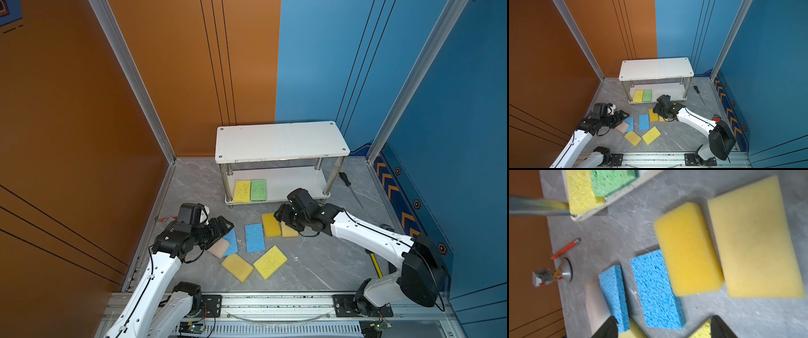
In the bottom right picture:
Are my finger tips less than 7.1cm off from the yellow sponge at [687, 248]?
nope

